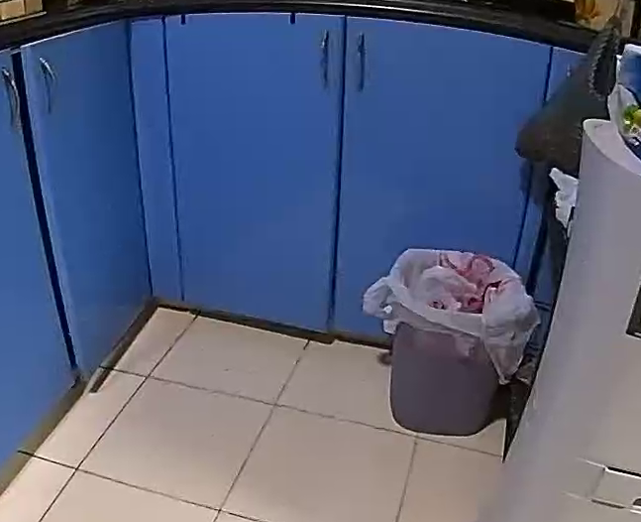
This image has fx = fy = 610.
What's the distance to the spot at pixel <531, 332> from the camera position? -> 107.1 centimeters, roughly.
Depth estimate for the spot at pixel <519, 204>, please. -> Depth: 117.2 centimeters.
What's the as-the-crow-flies distance from the spot at pixel <598, 465> to the spot at pixel <384, 452>? -> Somewhere around 57.6 centimeters.
Judging from the image, how far is the spot at pixel <571, 409> from the spot at pixel <531, 332>? -> It's about 47.0 centimeters.
